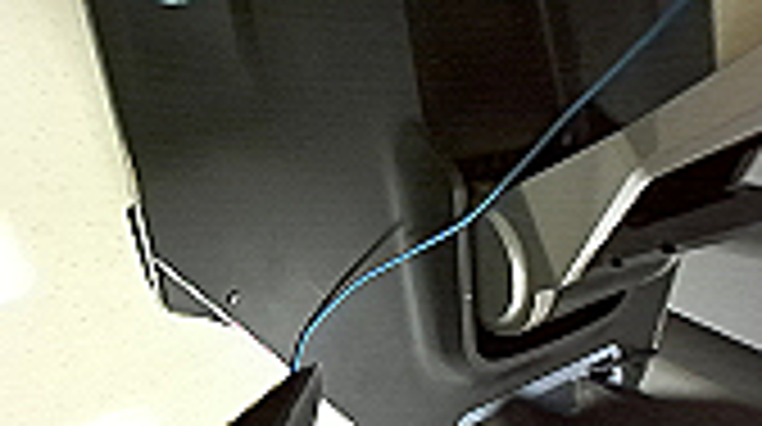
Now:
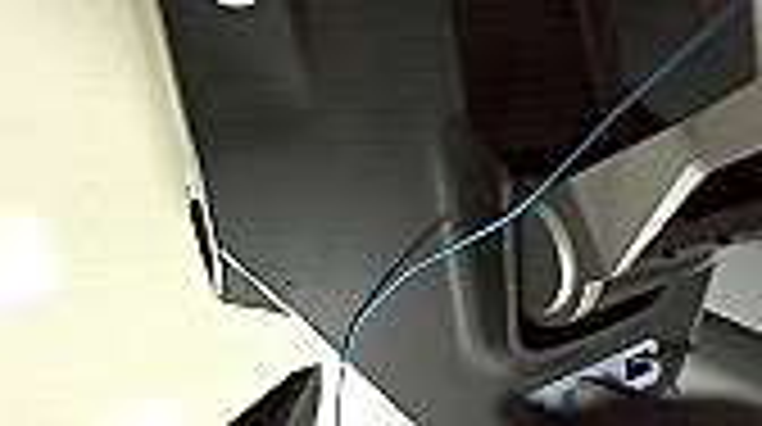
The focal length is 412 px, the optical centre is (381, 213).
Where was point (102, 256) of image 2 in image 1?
[51, 263]
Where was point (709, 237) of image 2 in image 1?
[654, 246]
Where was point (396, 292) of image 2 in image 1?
[347, 301]
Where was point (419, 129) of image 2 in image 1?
[371, 132]
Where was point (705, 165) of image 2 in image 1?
[646, 173]
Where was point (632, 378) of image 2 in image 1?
[597, 383]
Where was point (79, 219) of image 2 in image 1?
[26, 225]
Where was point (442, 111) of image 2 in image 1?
[395, 113]
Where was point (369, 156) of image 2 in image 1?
[318, 160]
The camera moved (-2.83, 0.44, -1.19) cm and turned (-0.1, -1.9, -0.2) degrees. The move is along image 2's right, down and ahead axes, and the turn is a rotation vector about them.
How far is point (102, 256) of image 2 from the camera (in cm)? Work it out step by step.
Same point in image 1: (51, 263)
Lens distortion: small
Without the rotation = (51, 263) rotated by (0.1, 1.9, 0.2) degrees = (73, 260)
Disparity in x = 73 − 102 = -29 px
Pixels from centre = 73 − 381 = -308 px
Depth = (focal length × move right − pixels from centre × move ahead) ÷ disparity = (412 × (-2.83) − (-308) × (-1.19)) ÷ (-29) = (-1165.96 − 366.52) ÷ (-29) = -1532.48 ÷ (-29) = 52.8 cm
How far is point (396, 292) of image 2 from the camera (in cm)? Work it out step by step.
Same point in image 1: (347, 301)
Lens distortion: small
Without the rotation = (347, 301) rotated by (0.1, 1.9, 0.2) degrees = (360, 300)
Disparity in x = 360 − 396 = -36 px
Pixels from centre = 360 − 381 = -21 px
Depth = (focal length × move right − pixels from centre × move ahead) ÷ disparity = (412 × (-2.83) − (-21) × (-1.19)) ÷ (-36) = (-1165.96 − 24.99) ÷ (-36) = -1190.95 ÷ (-36) = 33.1 cm
